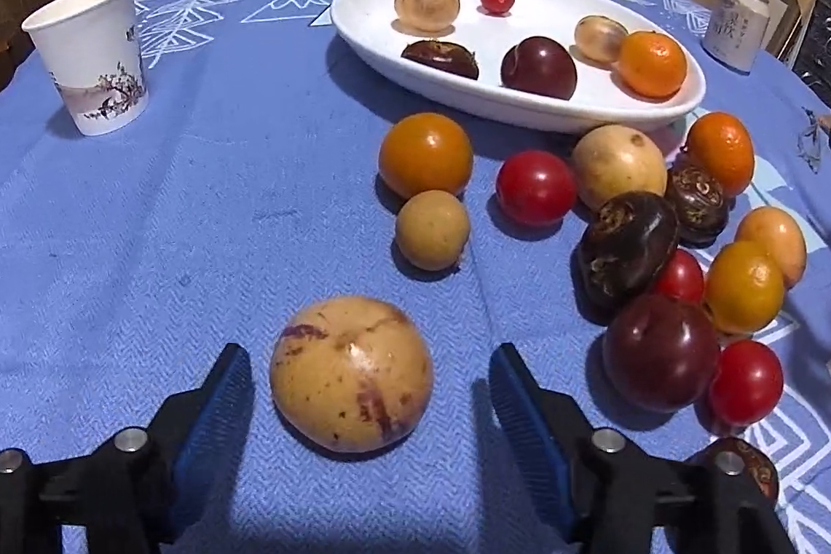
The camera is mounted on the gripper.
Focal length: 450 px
Prompt: If the paper cup's image x-coordinate (increasing rightward) were mistakenly reported using the tan purple-streaked fruit located at [351, 374]'s, would the value be too small or too large?
[A] too small [B] too large
Response: B

Prompt: If a finger tracing straight across the picture must touch the tan purple-streaked fruit located at [351, 374] before the paper cup, does it start from the left or right?
[A] left [B] right
Response: B

Prompt: First claim: the paper cup is closer to the camera than the tan purple-streaked fruit located at [351, 374]. Second claim: the tan purple-streaked fruit located at [351, 374] is closer to the camera than the paper cup. Which should be rejected, the second claim or the first claim?
[A] the first claim [B] the second claim
Response: A

Prompt: Moving straight from the camera at a steady speed, which of the paper cup or the tan purple-streaked fruit located at [351, 374] would be reached later?
[A] the paper cup [B] the tan purple-streaked fruit
Response: A

Prompt: Treated as a south-up map, would the tan purple-streaked fruit located at [351, 374] lie to the south of the paper cup?
[A] yes [B] no
Response: B

